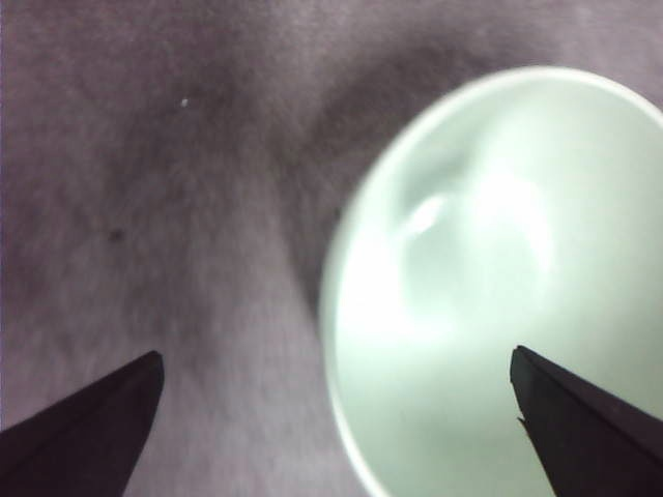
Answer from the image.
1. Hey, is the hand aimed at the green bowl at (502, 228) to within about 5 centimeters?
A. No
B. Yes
A
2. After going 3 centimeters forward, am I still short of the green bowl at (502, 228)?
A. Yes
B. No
A
